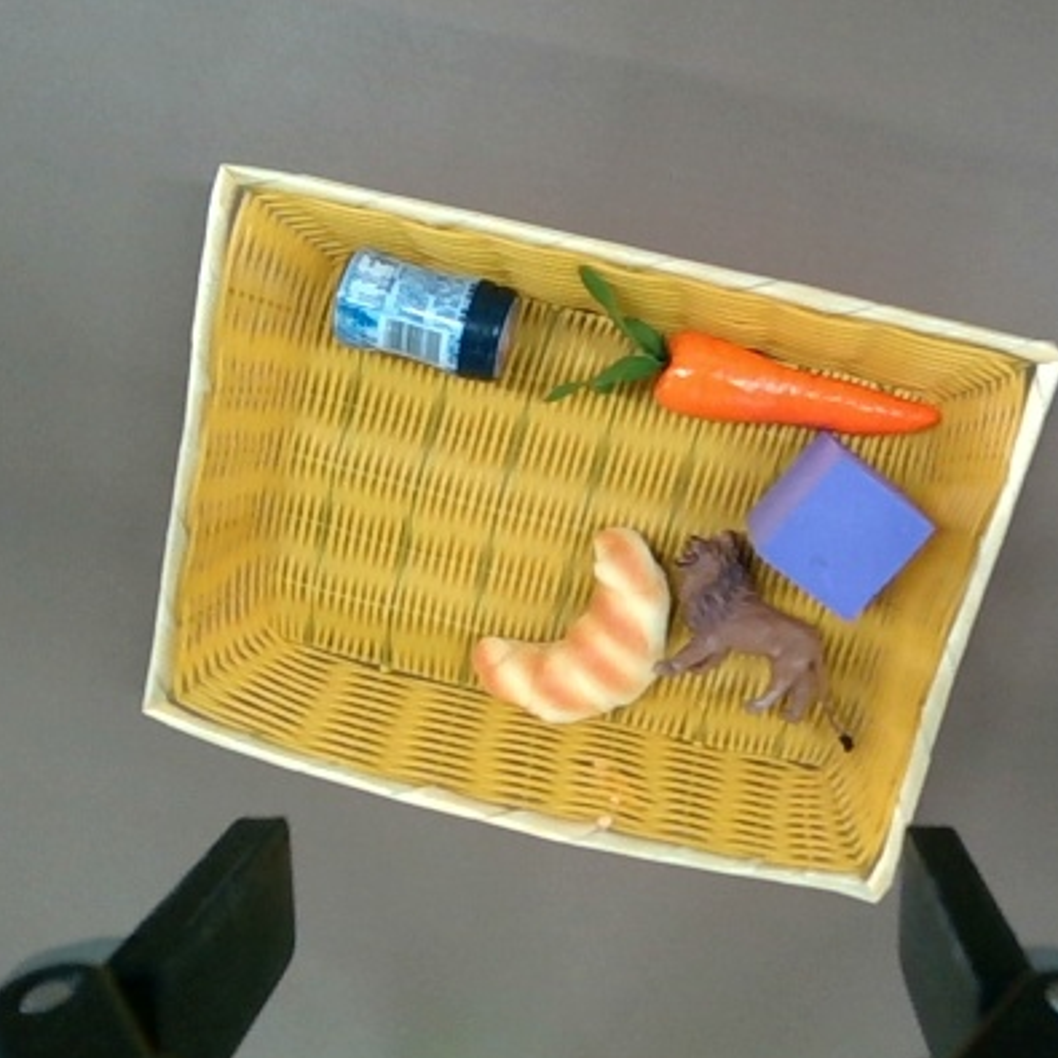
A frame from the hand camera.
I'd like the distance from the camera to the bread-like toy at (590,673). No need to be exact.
around 21 inches
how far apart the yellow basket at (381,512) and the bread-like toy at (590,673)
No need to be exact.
around 6 inches
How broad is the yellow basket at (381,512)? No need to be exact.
around 15 inches
